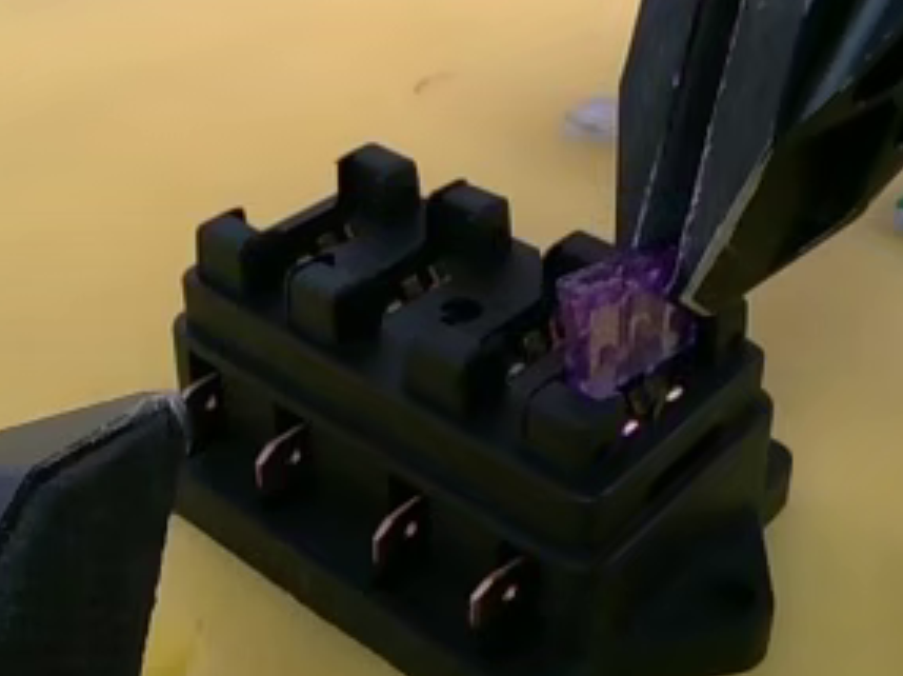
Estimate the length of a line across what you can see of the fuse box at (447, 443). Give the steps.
Real size ≈ 7.7 cm
Opposite edges: (178, 317), (773, 596)
Apparent size = sqrt((773 - 178)^2 + (596 - 317)^2) = 657 px
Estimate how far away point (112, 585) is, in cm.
8.6
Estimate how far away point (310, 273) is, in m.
0.137
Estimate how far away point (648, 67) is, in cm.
12.9
